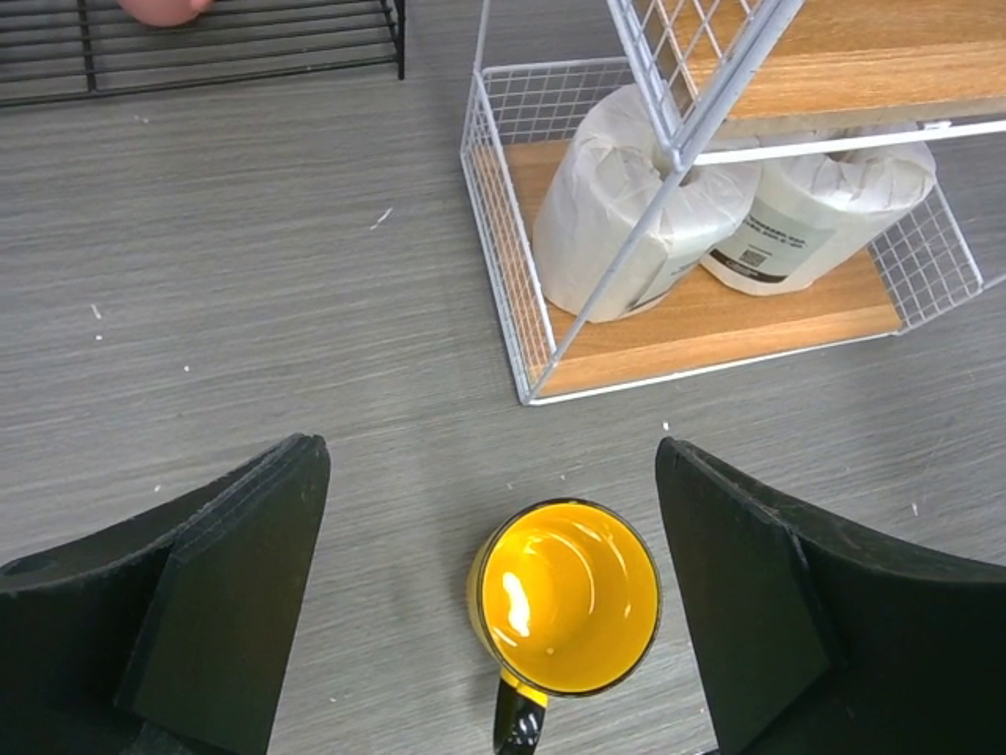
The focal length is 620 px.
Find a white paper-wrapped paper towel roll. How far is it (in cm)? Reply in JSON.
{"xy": [609, 176], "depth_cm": 31.6}
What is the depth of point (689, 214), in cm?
31.6
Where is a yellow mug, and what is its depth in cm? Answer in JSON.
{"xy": [563, 581], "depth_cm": 34.8}
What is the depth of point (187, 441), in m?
0.36
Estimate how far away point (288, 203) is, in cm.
41.7
